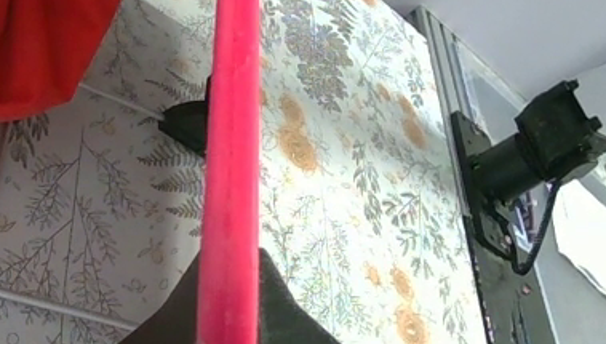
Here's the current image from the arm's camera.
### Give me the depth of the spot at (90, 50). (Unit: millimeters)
336 millimeters

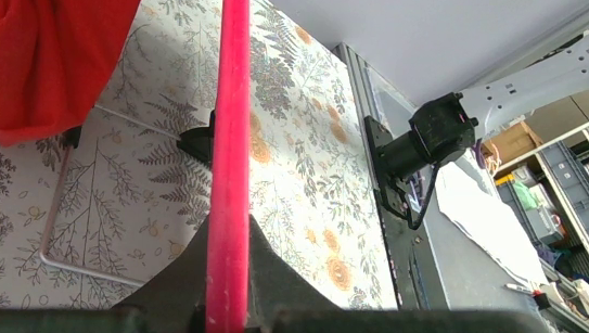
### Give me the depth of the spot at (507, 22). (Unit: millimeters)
979 millimeters

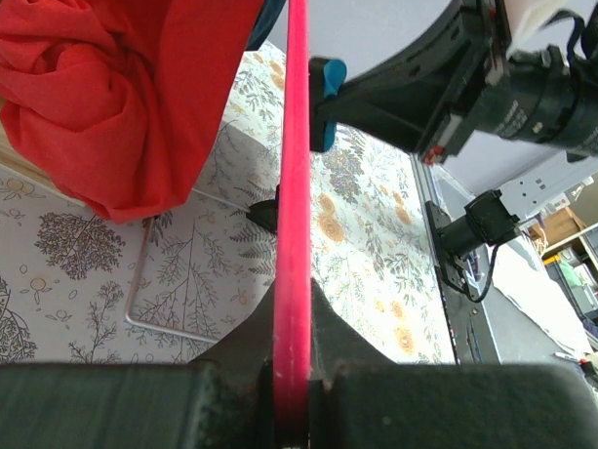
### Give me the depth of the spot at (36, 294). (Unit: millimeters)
279 millimeters

